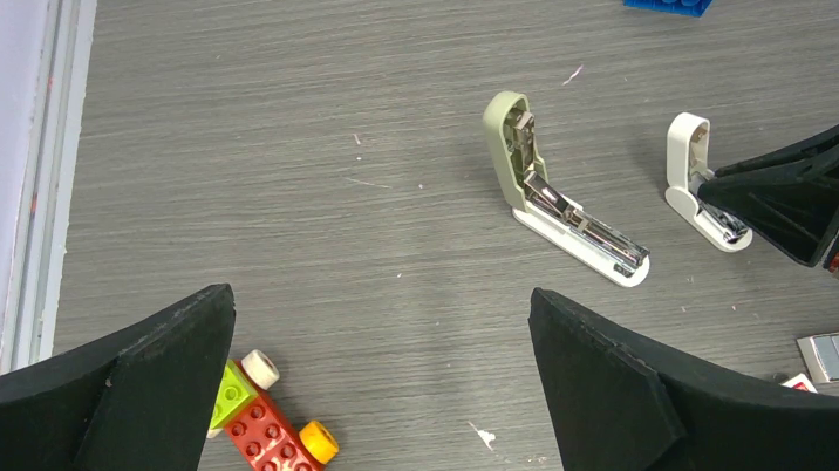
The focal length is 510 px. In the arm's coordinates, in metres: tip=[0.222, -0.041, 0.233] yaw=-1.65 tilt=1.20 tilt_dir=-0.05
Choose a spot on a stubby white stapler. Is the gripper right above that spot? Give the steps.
Stubby white stapler: pixel (548, 213)
Going straight down, the gripper lands at: (407, 358)
Offset right in the picture: about 0.102 m
Offset up in the picture: about 0.094 m
Picture right, in the arm's axes = (cos(yaw), sin(yaw)) = (cos(-1.65), sin(-1.65)) = (-0.079, -0.997)
Picture up, in the arm's axes = (-sin(yaw), cos(yaw)) = (0.997, -0.079)
Move = offset right * picture right + offset up * picture up = 0.102 * (-0.079, -0.997) + 0.094 * (0.997, -0.079) = (0.086, -0.109) m
New position = tip + move = (0.222, -0.041) + (0.086, -0.109) = (0.308, -0.150) m
Length of the move = sqrt(0.086^2 + (-0.109)^2) = 0.139 m
Lined up (within 0.02 m)? 0.139 >= 0.02, so no
